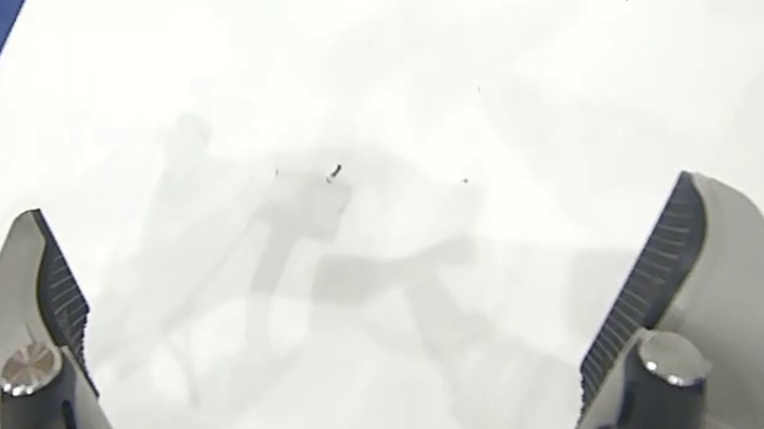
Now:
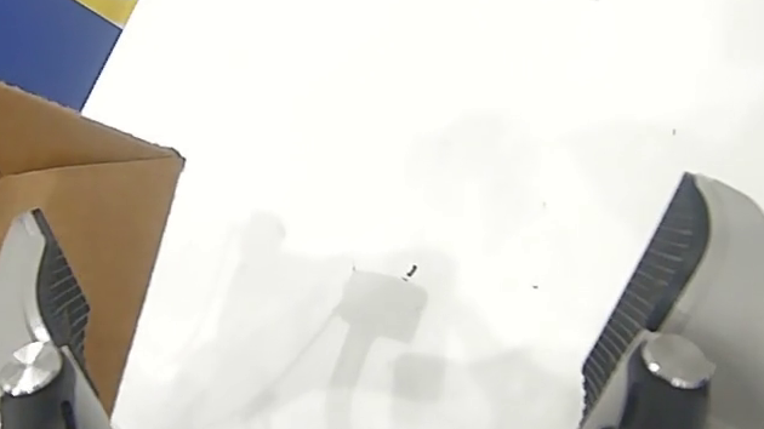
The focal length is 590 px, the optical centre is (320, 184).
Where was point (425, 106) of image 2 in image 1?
out of view
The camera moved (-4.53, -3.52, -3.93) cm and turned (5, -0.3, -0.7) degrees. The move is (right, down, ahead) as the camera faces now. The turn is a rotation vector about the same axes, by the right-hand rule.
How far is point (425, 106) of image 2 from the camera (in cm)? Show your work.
Match in image 1: out of view, so can't triangulate
Depth ≈ 40.5 cm
